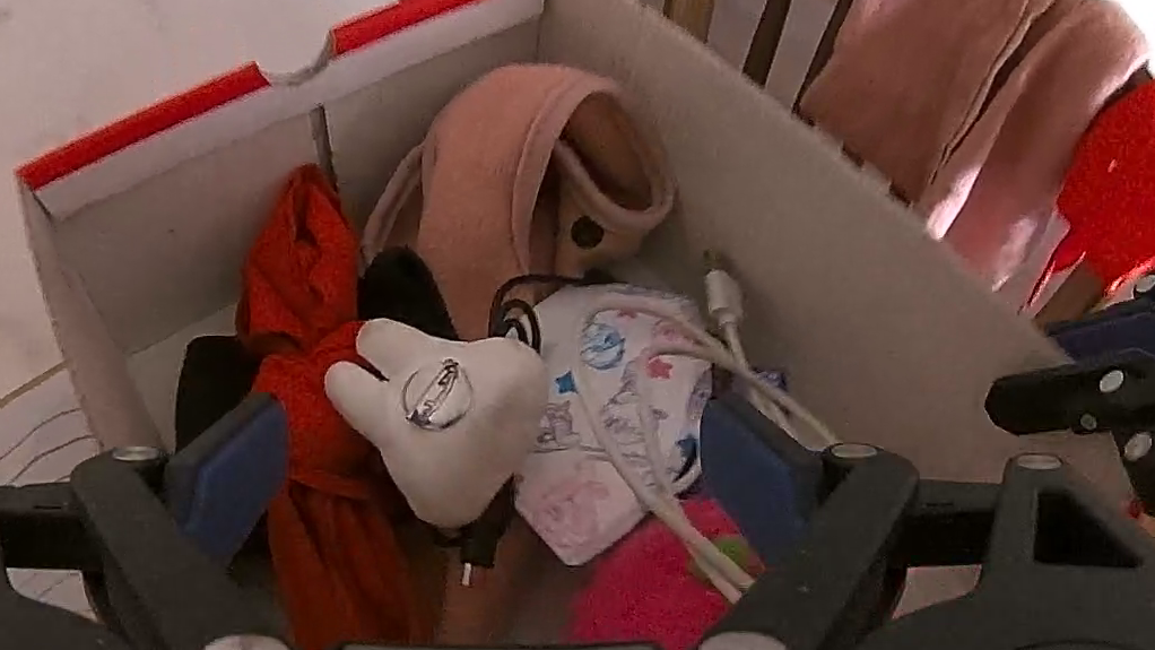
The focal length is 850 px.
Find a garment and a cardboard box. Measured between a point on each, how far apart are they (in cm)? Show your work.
Garment: at (532, 173), depth ≈ 27.4 cm
Cardboard box: at (142, 214), depth ≈ 27.2 cm
Difference across the image ≈ 13.3 cm
Depth difference = 27.4 − 27.2 = 0.2 cm
Straight-line distance = √(difference across the image² + depth difference²) = √(13.3² + 0.2²) = 13.3 cm
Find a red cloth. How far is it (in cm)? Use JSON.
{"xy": [1140, 183], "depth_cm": 40.5}
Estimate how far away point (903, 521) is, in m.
0.081
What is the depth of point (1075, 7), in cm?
45.2
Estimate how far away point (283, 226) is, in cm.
28.7
